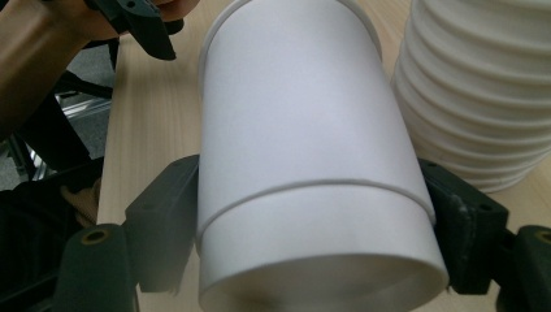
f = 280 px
(1) How much distance lies between the spot at pixel column 40, row 237 and the spot at pixel column 165, row 57, point to point (mm)?
Solution: 243
(2) How much distance lies between the spot at pixel column 464, row 215 and the spot at pixel column 463, row 191, point to point (mm)?
Solution: 7
(3) How much distance lies between the spot at pixel column 35, row 83 and the spot at pixel column 530, row 186, point to point (mm)?
Solution: 367
(4) So how much further back is the spot at pixel column 165, row 57 than the spot at pixel column 494, row 16, then (mm)?
Solution: 26
(5) How far from the camera would you say the spot at pixel column 463, row 191 is (mm)?
Solution: 65
